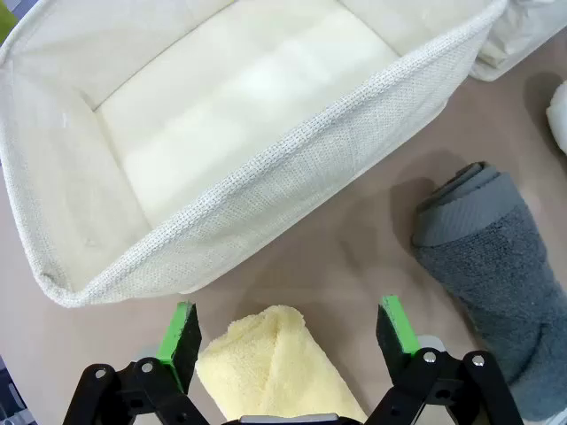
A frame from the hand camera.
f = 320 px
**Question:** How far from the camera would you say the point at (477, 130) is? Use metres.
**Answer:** 0.234 m

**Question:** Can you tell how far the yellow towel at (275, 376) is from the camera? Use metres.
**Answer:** 0.166 m

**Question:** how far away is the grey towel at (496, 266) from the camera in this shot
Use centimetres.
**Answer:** 15.7 cm

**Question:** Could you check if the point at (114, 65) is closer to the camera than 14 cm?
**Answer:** No

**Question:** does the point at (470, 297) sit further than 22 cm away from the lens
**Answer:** No

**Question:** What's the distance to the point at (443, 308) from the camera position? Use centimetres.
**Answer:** 22.2 cm

